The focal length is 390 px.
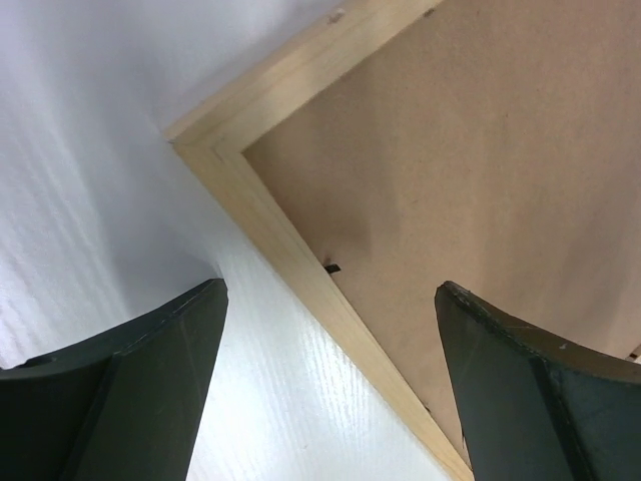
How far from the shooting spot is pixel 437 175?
172 millimetres

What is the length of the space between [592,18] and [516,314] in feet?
0.542

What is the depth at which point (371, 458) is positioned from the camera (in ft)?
0.809

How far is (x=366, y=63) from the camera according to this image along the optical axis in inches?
5.37

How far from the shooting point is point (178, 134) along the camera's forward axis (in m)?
0.120

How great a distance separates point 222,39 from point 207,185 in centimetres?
4.5

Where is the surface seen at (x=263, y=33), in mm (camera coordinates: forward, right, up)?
(120, -19, 64)

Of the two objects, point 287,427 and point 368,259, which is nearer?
point 368,259

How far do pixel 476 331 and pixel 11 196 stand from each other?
134mm

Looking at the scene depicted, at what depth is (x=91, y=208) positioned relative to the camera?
118 millimetres

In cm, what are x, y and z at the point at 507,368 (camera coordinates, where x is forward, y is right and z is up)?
(8.8, 4.1, -2.9)

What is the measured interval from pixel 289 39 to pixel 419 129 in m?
0.063

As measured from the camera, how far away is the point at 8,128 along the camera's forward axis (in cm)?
10.2

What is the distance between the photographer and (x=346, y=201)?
15.6 cm

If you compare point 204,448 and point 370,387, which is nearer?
point 204,448

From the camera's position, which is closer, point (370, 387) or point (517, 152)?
point (517, 152)

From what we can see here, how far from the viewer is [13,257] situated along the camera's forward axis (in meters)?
0.114

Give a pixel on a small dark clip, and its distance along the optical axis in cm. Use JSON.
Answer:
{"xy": [331, 267], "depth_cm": 16.6}
